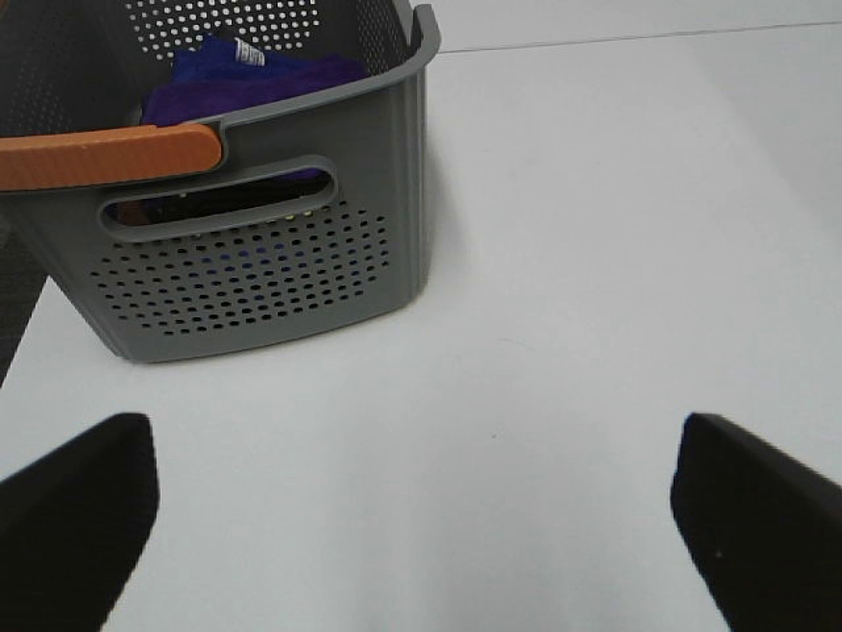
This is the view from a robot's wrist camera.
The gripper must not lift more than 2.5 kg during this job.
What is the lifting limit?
The lifting limit is 2.5 kg.
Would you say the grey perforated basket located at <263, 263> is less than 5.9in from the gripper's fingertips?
No.
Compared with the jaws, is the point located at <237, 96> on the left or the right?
left
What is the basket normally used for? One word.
Storage
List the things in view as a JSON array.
["grey basket with orange handle", "purple and blue fabric", "white table", "two black gripper fingers"]
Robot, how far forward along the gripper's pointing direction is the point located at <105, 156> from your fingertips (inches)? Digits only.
7.7
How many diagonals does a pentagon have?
A pentagon has five diagonals.
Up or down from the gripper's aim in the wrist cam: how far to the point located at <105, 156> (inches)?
up: 0.9
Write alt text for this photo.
A grey perforated basket holding purple and blue fabric sits on a white surface in front of two dark gripper fingers.
